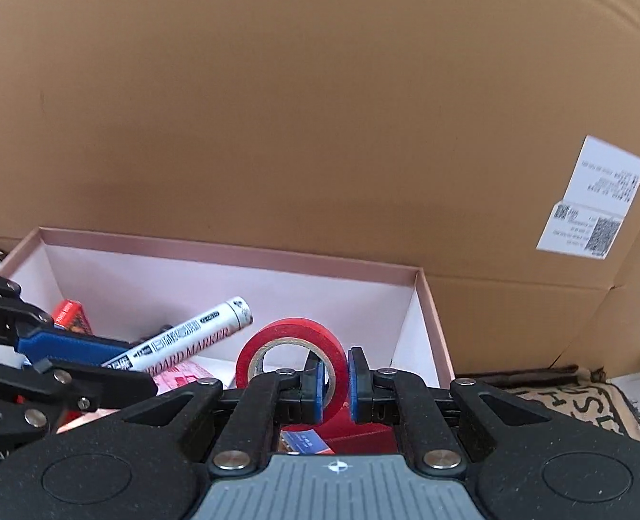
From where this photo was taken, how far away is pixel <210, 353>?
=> 288 mm
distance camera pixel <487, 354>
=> 297 mm
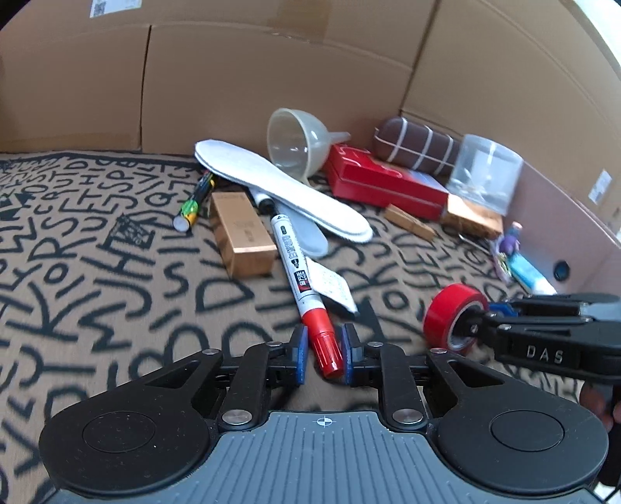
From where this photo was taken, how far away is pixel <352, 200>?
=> 331 mm
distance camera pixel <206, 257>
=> 207 mm
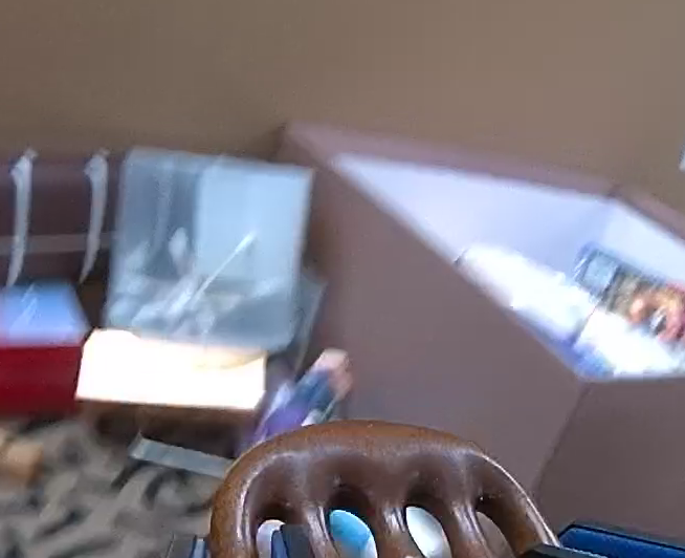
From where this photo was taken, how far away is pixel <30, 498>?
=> 302 mm
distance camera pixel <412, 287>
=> 340 mm
